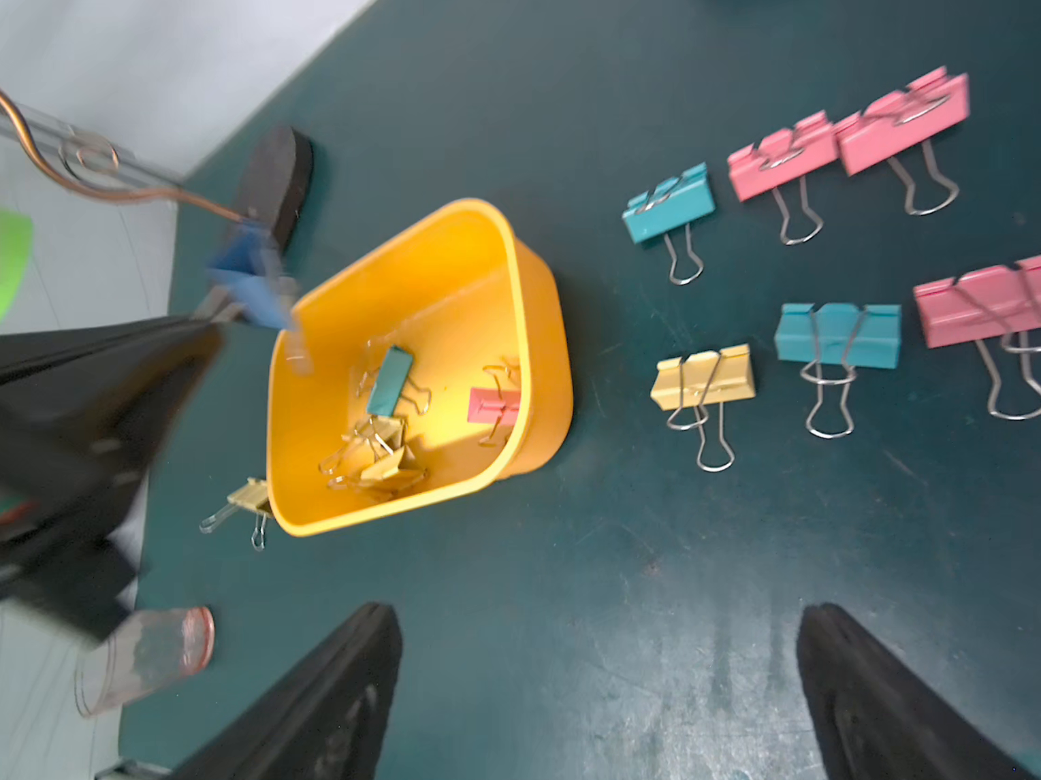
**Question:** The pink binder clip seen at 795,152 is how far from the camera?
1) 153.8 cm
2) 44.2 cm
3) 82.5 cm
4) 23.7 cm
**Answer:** 4

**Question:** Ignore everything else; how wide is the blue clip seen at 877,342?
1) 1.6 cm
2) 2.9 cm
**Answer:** 2

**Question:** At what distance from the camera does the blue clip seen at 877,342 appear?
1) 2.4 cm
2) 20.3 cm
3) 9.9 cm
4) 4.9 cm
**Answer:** 2

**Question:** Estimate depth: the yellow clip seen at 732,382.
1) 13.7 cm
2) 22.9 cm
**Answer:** 2

